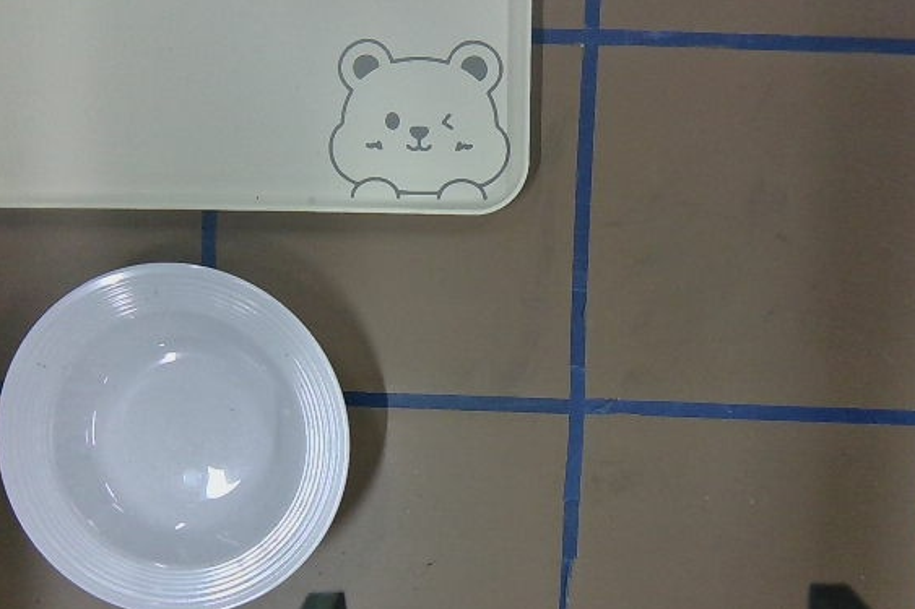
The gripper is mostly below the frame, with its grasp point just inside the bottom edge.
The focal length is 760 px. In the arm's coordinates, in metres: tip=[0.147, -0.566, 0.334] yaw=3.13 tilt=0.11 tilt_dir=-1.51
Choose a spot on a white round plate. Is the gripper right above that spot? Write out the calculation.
White round plate: pixel (43, 432)
Where the gripper would land: (545, 426)
Error right in the image: about -0.319 m
Error up in the image: about 0.006 m
Image right, in the arm's axes = (cos(yaw), sin(yaw)) = (cos(3.13), sin(3.13)) = (-1.000, 0.012)
Image up, in the arm's axes = (-sin(yaw), cos(yaw)) = (-0.012, -1.000)
Move = error right * image right + error up * image up = -0.319 * (-1.000, 0.012) + 0.006 * (-0.012, -1.000) = (0.319, -0.010) m
Target = tip + move = (0.147, -0.566) + (0.319, -0.010) = (0.466, -0.576) m
Length of the move = sqrt(0.319^2 + (-0.010)^2) = 0.319 m
Lined up (within 0.02 m)? 0.319 >= 0.02, so no
